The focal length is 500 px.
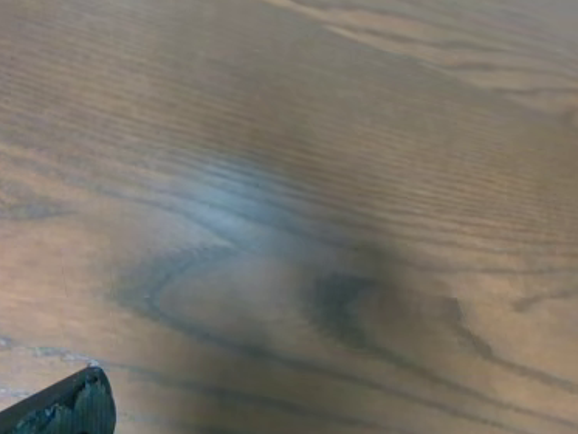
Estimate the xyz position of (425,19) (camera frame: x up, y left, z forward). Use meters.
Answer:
(0.157, -0.109, 0.391)

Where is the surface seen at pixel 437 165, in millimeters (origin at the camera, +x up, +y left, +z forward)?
(35, -100, 329)

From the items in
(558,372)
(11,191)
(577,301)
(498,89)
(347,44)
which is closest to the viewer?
(11,191)

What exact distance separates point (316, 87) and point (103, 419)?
265mm

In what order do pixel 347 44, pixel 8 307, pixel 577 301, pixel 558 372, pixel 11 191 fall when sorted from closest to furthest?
pixel 8 307, pixel 11 191, pixel 558 372, pixel 577 301, pixel 347 44

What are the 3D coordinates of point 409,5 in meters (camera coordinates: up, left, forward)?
(0.168, -0.096, 0.392)

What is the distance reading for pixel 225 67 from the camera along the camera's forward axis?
1.028 feet

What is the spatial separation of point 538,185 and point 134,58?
282 mm

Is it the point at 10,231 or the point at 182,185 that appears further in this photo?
the point at 182,185

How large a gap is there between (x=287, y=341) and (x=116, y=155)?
0.13 m

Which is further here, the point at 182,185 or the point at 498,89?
the point at 498,89

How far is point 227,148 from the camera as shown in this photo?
0.949ft

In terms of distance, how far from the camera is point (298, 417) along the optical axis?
23.7 centimetres

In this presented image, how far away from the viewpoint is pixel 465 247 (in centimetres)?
30.7

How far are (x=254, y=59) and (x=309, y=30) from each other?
5.2 cm

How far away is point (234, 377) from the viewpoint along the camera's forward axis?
0.780 feet

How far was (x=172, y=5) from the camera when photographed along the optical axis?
0.32m

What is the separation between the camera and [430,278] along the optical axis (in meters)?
0.29

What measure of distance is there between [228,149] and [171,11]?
10.0 cm

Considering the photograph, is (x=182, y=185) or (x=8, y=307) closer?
(x=8, y=307)

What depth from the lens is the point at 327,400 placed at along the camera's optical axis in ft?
0.80

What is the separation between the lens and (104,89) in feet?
0.93

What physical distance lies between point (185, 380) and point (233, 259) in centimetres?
6.3
